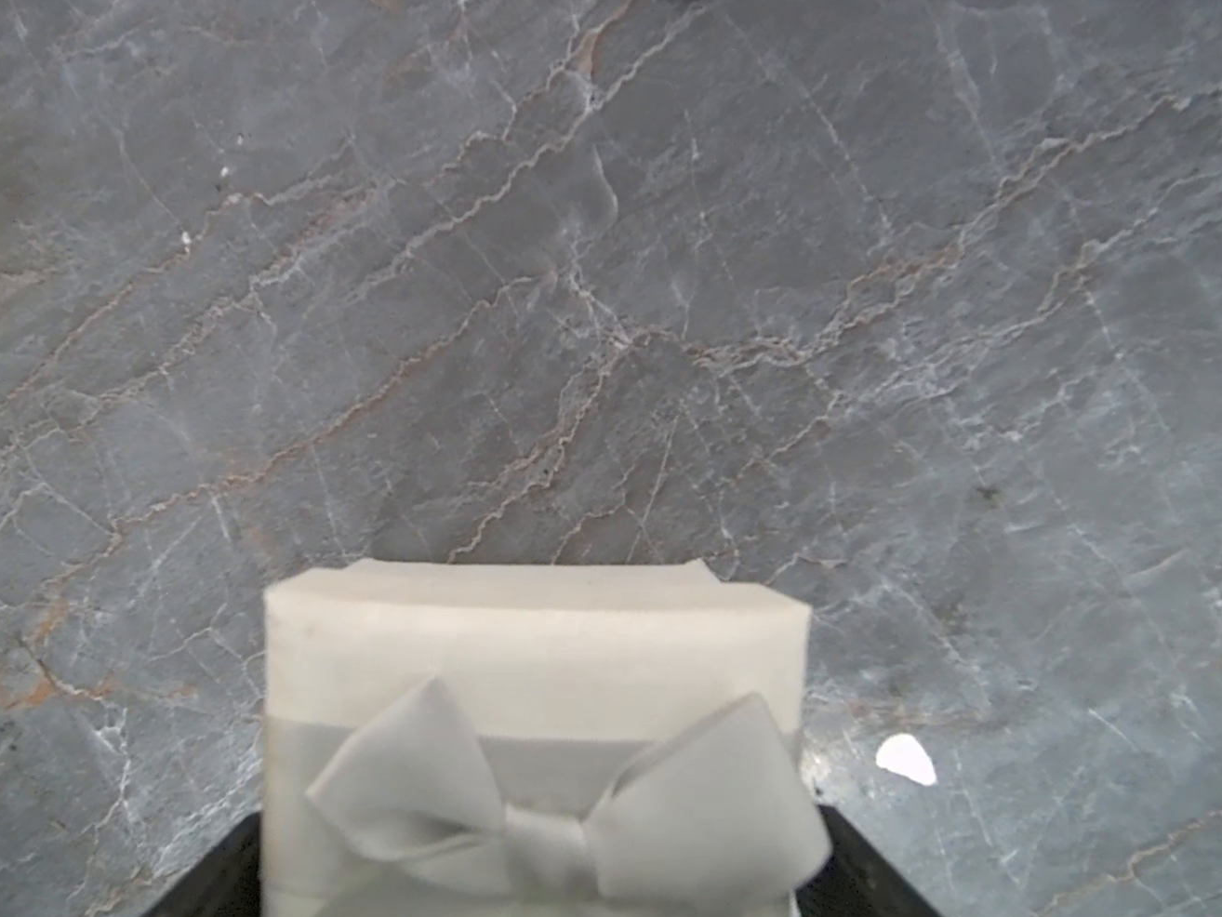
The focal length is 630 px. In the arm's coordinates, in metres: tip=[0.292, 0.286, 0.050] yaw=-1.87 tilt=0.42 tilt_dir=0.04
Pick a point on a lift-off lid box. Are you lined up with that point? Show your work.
Lift-off lid box: pixel (533, 651)
Spot straight below the gripper: (529, 856)
Error right in the picture ≈ 0.002 m
Error up in the picture ≈ 0.033 m
Picture right, in the arm's axes = (cos(yaw), sin(yaw)) = (cos(-1.87), sin(-1.87)) = (-0.295, -0.956)
Picture up, in the arm's axes = (-sin(yaw), cos(yaw)) = (0.956, -0.295)
Move = error right * picture right + error up * picture up = 0.002 * (-0.295, -0.956) + 0.033 * (0.956, -0.295) = (0.031, -0.012) m
Goal = tip + move = (0.292, 0.286) + (0.031, -0.012) = (0.323, 0.274) m
Length of the move = sqrt(0.031^2 + (-0.012)^2) = 0.033 m
Lined up (within 0.02 m)? 0.033 >= 0.02, so no
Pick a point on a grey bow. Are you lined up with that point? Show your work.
Grey bow: pixel (567, 824)
Spot straight below the gripper: (529, 856)
Error right in the picture ≈ 0.007 m
Error up in the picture ≈ 0.014 m
Picture right, in the arm's axes = (cos(yaw), sin(yaw)) = (cos(-1.87), sin(-1.87)) = (-0.295, -0.956)
Picture up, in the arm's axes = (-sin(yaw), cos(yaw)) = (0.956, -0.295)
Move = error right * picture right + error up * picture up = 0.007 * (-0.295, -0.956) + 0.014 * (0.956, -0.295) = (0.011, -0.011) m
Goal = tip + move = (0.292, 0.286) + (0.011, -0.011) = (0.303, 0.275) m
Length of the move = sqrt(0.011^2 + (-0.011)^2) = 0.016 m
Lined up (within 0.02 m)? 0.016 < 0.02, so yes
